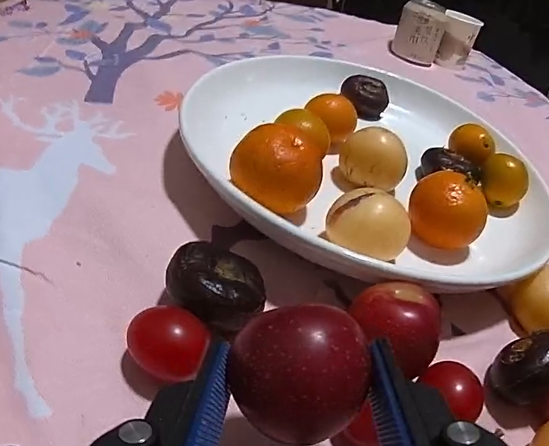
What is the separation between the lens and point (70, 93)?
1.015 feet

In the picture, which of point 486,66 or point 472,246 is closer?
point 472,246

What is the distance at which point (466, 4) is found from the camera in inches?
51.22

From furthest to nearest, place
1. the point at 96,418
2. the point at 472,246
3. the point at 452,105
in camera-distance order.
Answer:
the point at 452,105, the point at 472,246, the point at 96,418

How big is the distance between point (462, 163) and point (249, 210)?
166 millimetres

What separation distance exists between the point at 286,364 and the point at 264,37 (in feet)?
1.59

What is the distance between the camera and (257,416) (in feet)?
0.35

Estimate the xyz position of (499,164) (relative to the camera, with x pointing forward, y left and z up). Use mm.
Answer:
(269, -153, 42)

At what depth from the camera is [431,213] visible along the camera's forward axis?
21.9cm

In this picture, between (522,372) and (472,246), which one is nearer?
(522,372)

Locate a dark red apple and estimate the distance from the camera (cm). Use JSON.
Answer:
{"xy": [300, 372], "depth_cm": 10.3}

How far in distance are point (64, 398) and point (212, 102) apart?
8.22 inches

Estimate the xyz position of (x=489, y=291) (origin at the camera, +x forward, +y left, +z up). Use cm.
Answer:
(22.1, -12.0, -3.8)

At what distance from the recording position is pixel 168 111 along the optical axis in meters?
0.31

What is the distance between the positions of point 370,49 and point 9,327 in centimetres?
55.0

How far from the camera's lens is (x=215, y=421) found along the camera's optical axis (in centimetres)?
9.6

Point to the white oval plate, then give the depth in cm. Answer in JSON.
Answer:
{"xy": [262, 88], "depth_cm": 32.9}

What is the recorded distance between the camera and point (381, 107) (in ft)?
1.13

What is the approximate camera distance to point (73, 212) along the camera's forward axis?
20.6 centimetres
